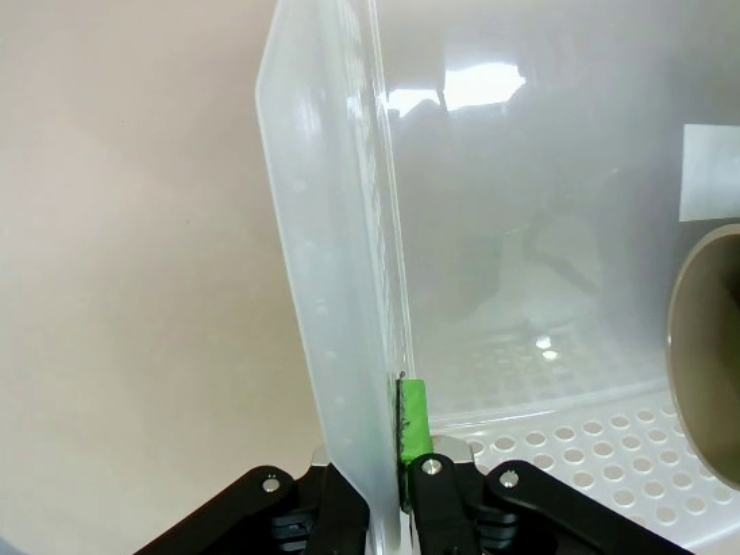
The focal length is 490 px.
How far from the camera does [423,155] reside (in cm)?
18.0

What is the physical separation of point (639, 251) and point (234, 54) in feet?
0.623

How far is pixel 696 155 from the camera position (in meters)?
0.178

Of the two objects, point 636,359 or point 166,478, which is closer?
point 636,359

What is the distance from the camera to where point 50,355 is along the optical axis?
245 mm

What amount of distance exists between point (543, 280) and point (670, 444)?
101mm

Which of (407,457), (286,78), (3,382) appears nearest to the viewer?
(286,78)

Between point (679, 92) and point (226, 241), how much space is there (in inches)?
8.07

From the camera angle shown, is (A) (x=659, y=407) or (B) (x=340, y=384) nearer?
(B) (x=340, y=384)

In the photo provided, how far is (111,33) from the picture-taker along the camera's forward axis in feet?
0.561

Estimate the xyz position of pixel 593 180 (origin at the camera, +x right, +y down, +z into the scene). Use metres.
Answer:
(0.092, -0.040, 0.184)

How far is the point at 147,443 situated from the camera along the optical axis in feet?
0.843

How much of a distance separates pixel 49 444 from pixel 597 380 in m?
0.349

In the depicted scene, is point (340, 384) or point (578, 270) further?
point (578, 270)

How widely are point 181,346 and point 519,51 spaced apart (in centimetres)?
19.9

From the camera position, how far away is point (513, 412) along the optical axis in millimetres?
222

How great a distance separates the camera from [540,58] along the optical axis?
163 mm

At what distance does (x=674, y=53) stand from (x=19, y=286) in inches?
13.76

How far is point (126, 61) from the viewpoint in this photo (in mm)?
175

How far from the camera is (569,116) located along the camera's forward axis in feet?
0.567

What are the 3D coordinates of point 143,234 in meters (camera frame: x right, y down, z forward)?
(-0.103, -0.019, 0.206)

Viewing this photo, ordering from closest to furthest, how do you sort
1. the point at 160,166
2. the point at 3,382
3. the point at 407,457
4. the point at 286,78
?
the point at 286,78
the point at 407,457
the point at 160,166
the point at 3,382

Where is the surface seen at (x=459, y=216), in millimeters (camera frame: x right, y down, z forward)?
(35, -24, 189)
